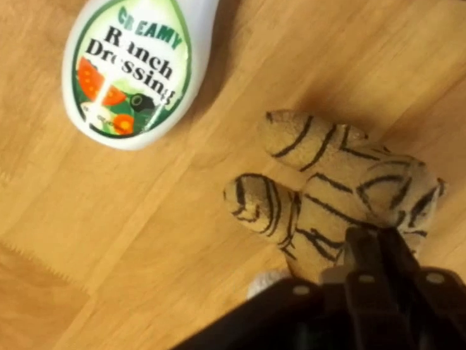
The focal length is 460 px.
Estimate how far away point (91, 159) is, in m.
0.281
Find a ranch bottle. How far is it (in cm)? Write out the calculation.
Pixel: (141, 35)
Endpoints: (67, 42), (205, 71)
Size in the image = sqrt((205 - 67)^2 + (71 - 42)^2) = 141 px
True size ≈ 6.3 cm
Depth = focal length * true size / size in the image = 460 * 6.3 / 141 = 20.6 cm
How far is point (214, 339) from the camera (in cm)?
10.0
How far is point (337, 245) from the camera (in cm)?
19.1
